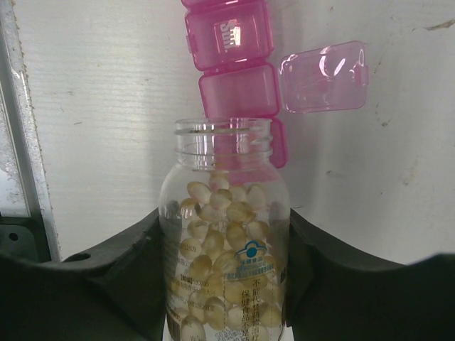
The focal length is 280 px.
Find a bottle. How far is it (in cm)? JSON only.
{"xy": [225, 209], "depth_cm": 8.7}
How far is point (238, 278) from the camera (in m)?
0.09
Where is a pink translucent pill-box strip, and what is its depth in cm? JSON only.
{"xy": [229, 32], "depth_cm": 12.8}
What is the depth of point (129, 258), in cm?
7.5
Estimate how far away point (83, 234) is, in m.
0.19
